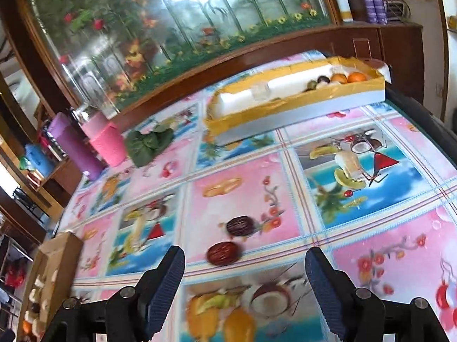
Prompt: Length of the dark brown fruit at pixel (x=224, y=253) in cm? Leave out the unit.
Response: 3.3

